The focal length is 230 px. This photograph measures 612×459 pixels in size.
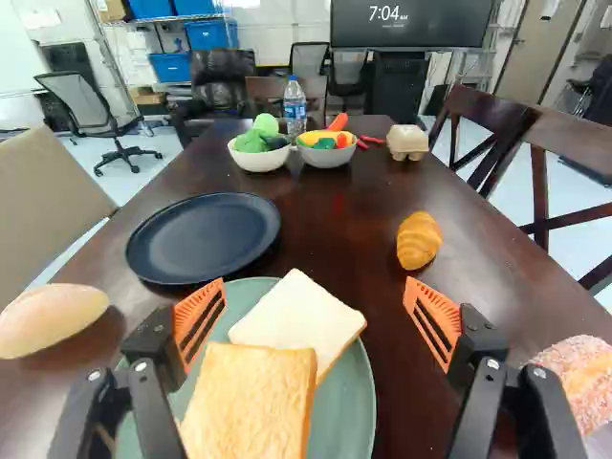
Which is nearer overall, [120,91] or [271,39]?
[271,39]

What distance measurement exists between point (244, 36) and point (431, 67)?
106.15 inches

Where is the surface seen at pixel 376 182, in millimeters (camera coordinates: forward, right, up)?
(560, 150, 138)

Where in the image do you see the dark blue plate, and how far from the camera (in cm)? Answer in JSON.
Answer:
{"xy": [204, 236], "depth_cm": 40.7}

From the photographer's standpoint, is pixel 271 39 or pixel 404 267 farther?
pixel 271 39

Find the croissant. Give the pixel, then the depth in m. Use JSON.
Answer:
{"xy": [419, 242], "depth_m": 0.341}

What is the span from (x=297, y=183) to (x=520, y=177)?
101.75 inches

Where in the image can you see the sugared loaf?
[580,377]

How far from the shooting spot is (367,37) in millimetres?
2413

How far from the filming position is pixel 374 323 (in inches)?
11.08

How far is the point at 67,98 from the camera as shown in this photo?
1.94 metres

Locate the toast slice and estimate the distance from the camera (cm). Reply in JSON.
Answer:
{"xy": [249, 398], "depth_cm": 19.2}

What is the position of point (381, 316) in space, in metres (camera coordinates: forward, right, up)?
(0.289, 0.084, -0.098)

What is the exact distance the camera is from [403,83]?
8.954 feet

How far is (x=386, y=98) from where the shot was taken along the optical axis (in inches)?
111.06

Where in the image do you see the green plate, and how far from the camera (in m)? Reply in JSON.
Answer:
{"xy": [366, 420], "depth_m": 0.193}

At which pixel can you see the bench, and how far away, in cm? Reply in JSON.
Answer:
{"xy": [354, 206], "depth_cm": 48.3}

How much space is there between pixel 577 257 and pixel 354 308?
188.1 centimetres

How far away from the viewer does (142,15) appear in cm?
239.4

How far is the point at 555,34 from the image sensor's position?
3176 millimetres

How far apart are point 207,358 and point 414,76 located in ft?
11.32

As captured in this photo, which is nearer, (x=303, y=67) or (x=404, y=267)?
(x=404, y=267)

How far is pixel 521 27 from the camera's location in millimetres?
3156
